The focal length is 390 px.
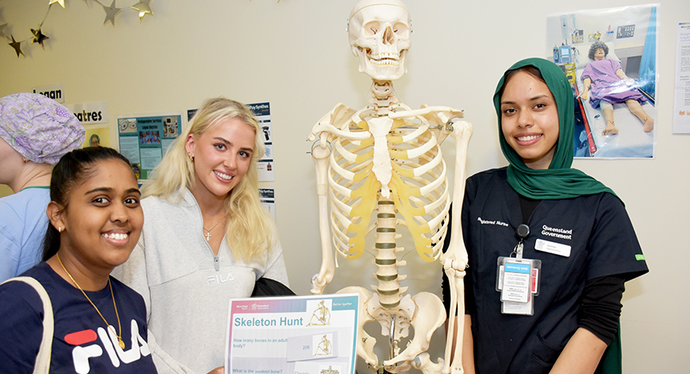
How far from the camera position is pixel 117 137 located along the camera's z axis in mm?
2627

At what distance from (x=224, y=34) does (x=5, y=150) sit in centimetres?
133

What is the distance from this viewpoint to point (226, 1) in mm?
2266

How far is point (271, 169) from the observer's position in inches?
89.8

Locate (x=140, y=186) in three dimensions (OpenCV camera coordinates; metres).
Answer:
(-1.35, 0.00, 2.60)

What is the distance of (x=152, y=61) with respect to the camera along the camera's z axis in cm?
249

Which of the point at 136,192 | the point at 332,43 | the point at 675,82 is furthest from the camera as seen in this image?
the point at 332,43

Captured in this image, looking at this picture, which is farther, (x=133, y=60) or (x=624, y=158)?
(x=133, y=60)

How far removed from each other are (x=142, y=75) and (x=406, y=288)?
7.08 ft

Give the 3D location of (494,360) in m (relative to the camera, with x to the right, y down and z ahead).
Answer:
(0.52, 0.60, 1.36)

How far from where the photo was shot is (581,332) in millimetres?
1233

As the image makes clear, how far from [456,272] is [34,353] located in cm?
116

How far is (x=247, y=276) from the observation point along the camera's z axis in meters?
1.41

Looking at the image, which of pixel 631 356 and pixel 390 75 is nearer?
pixel 390 75

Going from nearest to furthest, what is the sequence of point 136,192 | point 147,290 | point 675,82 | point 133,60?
point 136,192 < point 147,290 < point 675,82 < point 133,60

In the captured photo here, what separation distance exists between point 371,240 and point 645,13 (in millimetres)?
1579

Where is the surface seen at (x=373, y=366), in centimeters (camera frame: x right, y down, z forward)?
(10, 64, 140)

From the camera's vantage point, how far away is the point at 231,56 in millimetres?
2293

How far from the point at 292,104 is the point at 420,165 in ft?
3.29

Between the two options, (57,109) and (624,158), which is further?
(624,158)

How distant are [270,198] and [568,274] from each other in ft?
5.17

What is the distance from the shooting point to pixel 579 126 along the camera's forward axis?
5.71 ft

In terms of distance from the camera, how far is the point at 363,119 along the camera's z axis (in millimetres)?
1490
